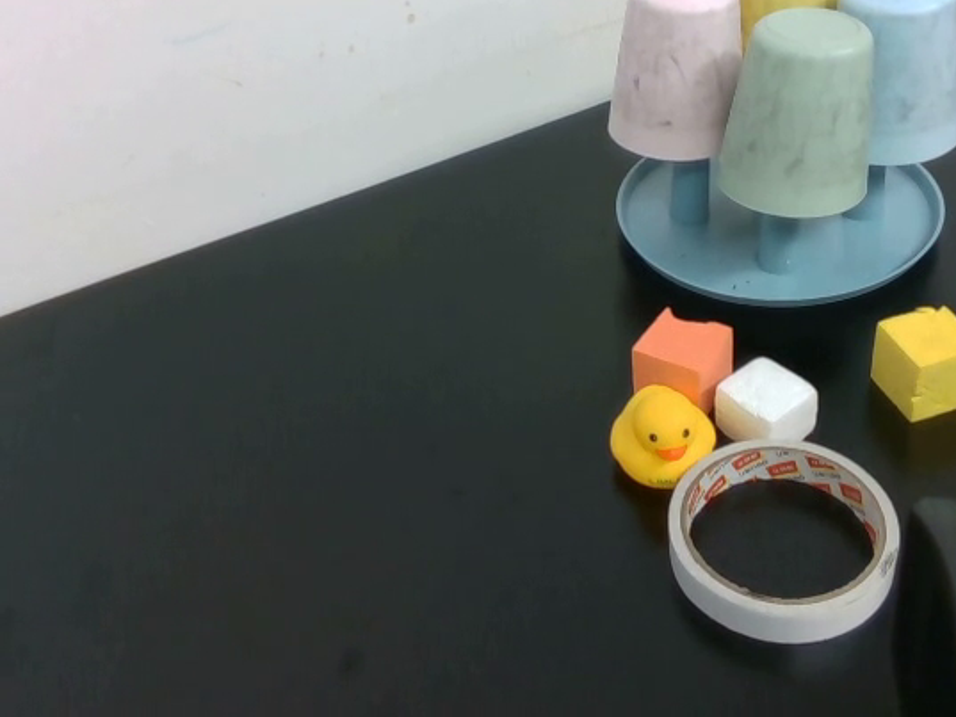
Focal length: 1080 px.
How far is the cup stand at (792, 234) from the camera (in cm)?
62.0
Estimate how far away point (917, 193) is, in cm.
67.0
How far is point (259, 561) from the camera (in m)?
0.468
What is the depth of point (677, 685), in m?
0.407
